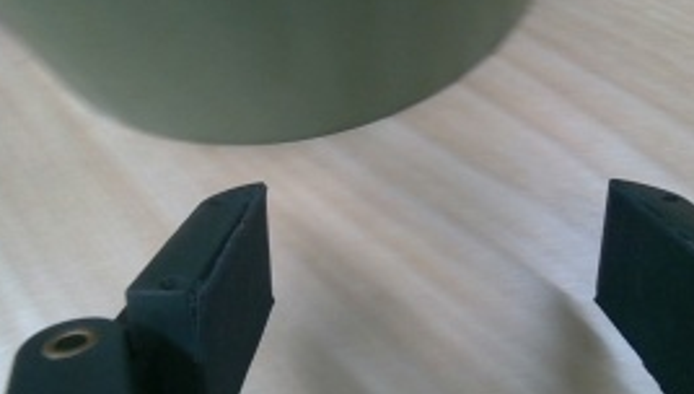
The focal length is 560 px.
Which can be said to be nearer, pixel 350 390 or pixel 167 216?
pixel 350 390

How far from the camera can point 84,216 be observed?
0.138 meters

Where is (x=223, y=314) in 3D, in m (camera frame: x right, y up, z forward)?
(-0.016, -0.015, 0.075)

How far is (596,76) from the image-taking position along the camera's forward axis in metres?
0.139

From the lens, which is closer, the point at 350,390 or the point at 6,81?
the point at 350,390

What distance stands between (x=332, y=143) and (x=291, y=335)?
48 mm

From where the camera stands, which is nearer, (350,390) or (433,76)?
(350,390)

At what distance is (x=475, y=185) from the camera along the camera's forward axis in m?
0.128

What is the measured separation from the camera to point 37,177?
14.6 centimetres

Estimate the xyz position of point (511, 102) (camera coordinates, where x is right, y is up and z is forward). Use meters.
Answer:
(0.042, 0.024, 0.139)

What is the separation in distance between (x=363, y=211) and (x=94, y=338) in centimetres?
7.2

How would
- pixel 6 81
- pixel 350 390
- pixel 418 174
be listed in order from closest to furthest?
1. pixel 350 390
2. pixel 418 174
3. pixel 6 81

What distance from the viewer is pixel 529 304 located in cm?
11.2

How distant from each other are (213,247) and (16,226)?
8.7 centimetres

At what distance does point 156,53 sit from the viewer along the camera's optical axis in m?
0.116

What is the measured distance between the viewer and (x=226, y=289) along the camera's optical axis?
0.248 ft

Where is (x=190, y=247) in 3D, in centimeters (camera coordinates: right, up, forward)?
(-2.0, -0.7, 7.6)

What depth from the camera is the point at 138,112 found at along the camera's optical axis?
0.458ft

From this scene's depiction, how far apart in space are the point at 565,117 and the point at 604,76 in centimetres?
1.8

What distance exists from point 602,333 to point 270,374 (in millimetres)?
65

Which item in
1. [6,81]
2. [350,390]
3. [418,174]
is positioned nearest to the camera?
[350,390]

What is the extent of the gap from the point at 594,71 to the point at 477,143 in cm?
3.9

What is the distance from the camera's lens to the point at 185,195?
0.449 feet
